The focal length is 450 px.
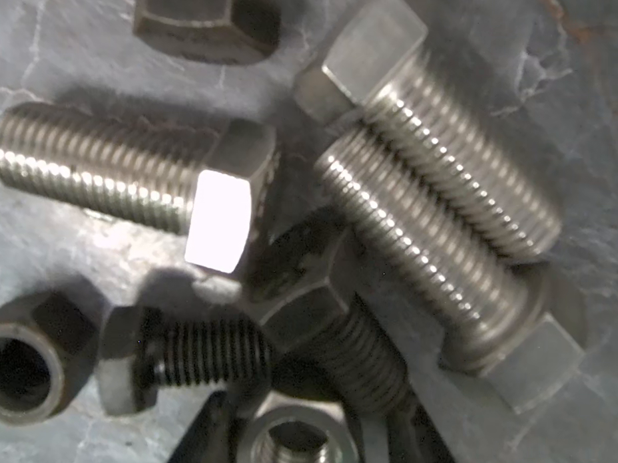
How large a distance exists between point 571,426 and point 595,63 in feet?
0.231

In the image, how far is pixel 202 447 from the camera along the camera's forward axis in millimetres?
86

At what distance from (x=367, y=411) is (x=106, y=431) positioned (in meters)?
0.059

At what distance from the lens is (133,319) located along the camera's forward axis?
8.6 cm

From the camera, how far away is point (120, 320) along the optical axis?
0.085 metres

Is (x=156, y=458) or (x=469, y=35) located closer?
(x=469, y=35)

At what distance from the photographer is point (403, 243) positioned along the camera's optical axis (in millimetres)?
75

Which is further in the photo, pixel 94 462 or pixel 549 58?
pixel 94 462

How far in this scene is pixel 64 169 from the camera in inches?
2.99

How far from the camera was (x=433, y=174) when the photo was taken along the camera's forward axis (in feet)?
0.239

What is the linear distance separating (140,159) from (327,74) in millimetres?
35

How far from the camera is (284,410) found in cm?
9.0

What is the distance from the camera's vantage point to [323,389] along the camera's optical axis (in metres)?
0.091

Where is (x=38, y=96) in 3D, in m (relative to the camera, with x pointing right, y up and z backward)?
(-0.054, 0.025, -0.086)

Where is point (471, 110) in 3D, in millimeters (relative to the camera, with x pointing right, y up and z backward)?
(26, 18, -70)

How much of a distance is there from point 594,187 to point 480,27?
1.45 inches

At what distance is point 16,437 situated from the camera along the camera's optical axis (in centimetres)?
10.8

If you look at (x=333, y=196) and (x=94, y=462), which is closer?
(x=333, y=196)

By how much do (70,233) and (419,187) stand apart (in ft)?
0.233

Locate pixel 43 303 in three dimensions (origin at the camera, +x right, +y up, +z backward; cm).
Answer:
(-5.2, -1.3, -9.1)

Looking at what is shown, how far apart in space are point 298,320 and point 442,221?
2.8 centimetres
